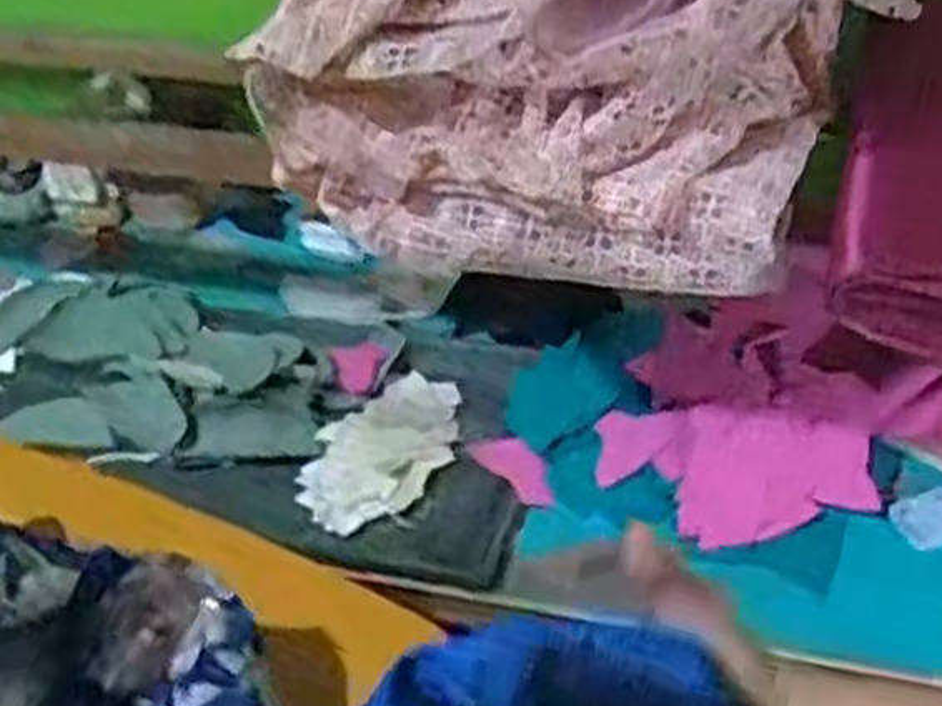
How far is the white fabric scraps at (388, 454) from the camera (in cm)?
95.6
